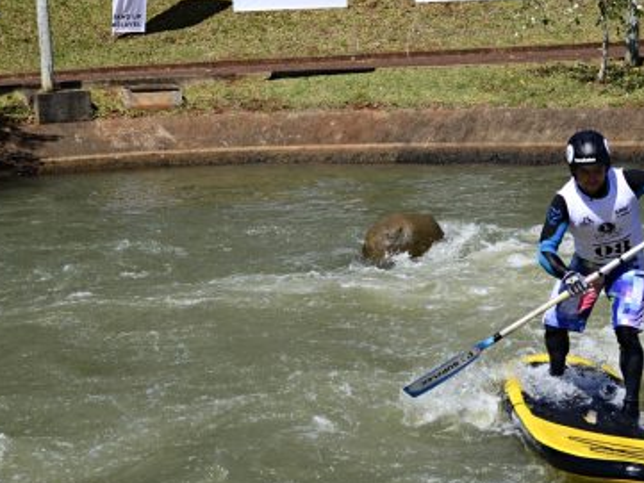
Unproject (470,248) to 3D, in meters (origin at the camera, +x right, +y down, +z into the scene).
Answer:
(1.93, 0.09, 16.72)

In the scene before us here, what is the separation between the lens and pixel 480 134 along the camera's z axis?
78.9 feet

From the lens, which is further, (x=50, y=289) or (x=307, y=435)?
(x=50, y=289)

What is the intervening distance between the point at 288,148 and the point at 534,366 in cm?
1415

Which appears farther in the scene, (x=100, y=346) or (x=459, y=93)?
(x=459, y=93)

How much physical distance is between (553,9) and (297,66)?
25.9 feet

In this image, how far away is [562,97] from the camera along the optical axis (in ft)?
84.2

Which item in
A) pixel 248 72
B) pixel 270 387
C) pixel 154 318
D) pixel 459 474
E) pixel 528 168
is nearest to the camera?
pixel 459 474

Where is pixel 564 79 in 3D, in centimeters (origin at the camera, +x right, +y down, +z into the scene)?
(514, -344, 2692)

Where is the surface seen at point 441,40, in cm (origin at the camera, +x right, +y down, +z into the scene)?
(311, -524, 3313)

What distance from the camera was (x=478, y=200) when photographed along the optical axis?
20.1 m

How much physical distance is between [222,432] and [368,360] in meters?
2.19

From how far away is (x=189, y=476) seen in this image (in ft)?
32.4

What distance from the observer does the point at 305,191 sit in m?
21.5

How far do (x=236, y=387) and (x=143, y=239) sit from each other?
6.81 meters

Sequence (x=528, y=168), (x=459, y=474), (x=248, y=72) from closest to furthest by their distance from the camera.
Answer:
(x=459, y=474), (x=528, y=168), (x=248, y=72)

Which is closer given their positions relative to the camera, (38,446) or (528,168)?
(38,446)

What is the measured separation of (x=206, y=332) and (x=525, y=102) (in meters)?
13.7

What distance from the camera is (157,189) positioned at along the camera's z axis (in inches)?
874

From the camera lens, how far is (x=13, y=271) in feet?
54.4

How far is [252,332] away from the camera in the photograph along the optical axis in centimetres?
1350

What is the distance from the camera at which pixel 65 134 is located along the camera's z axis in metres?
25.1

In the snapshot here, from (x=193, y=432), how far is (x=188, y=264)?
20.1ft
